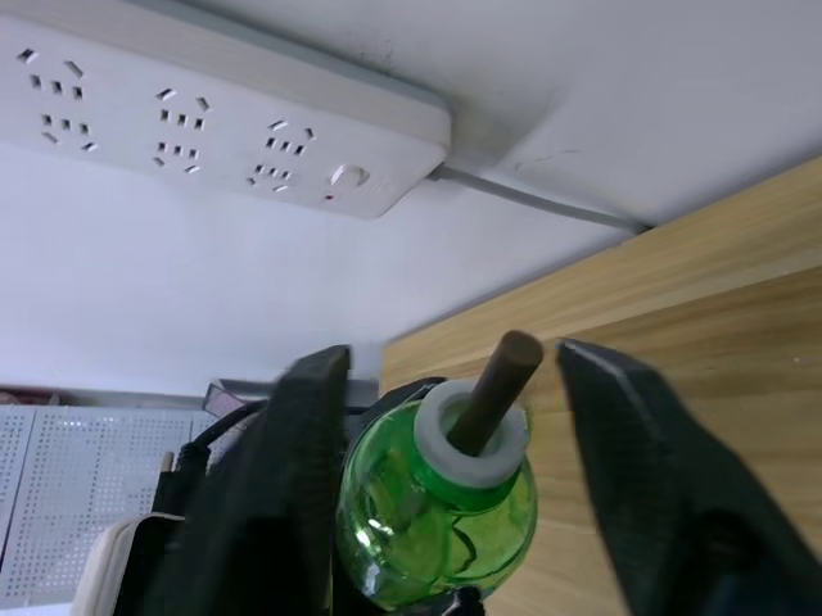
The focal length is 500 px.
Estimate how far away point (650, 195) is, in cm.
31.8
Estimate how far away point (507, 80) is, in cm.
21.5
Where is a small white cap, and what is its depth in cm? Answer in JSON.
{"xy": [483, 471], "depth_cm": 8.4}
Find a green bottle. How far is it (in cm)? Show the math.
Location: (434, 519)
Edge pixels: (419, 402), (446, 590)
Apparent size = sqrt((446 - 419)**2 + (590 - 402)**2) = 190 px
True size ~ 3.6 cm
Depth = focal length * true size / apparent size = 500 * 3.6 / 190 = 9.5 cm
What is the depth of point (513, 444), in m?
0.09
